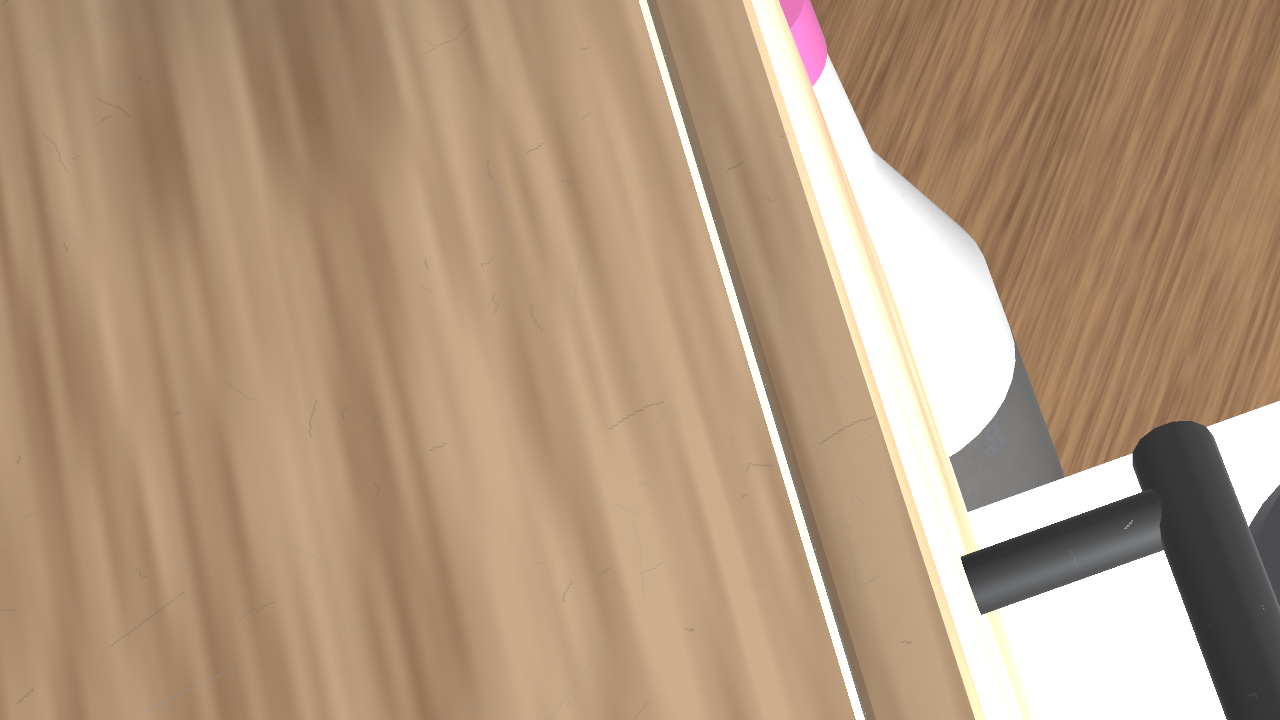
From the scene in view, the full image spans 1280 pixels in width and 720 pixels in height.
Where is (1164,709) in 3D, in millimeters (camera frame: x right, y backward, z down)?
(87, -861, 58)

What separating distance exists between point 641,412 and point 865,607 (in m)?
0.033

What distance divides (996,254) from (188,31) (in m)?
0.676

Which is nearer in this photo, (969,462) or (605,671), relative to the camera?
(605,671)

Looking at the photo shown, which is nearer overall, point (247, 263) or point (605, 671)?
point (605, 671)

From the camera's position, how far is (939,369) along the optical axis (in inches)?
42.60

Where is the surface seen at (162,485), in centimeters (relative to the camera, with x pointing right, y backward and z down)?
(-5.4, -58.2, 1.4)

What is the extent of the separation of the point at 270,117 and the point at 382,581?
7.7cm

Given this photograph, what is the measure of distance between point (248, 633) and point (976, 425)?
0.546m

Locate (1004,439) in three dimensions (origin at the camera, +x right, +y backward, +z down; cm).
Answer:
(7.8, -110.8, 1.7)

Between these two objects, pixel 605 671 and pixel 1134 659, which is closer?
pixel 605 671

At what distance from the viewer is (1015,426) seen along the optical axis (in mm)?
1111

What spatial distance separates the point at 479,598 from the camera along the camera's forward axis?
1.828 feet

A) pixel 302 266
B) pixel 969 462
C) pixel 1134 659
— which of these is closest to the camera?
pixel 302 266

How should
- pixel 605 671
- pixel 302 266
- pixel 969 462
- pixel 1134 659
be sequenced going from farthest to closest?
1. pixel 969 462
2. pixel 1134 659
3. pixel 302 266
4. pixel 605 671

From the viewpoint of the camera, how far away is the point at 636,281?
0.581 metres

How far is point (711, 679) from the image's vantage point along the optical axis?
540 mm

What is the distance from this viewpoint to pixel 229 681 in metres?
0.560

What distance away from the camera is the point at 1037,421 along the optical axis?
3.689 ft

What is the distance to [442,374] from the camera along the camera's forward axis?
1.906 feet

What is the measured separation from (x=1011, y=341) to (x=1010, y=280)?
0.176 meters

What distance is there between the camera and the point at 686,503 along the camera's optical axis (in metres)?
0.557

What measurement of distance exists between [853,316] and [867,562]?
1.47 inches
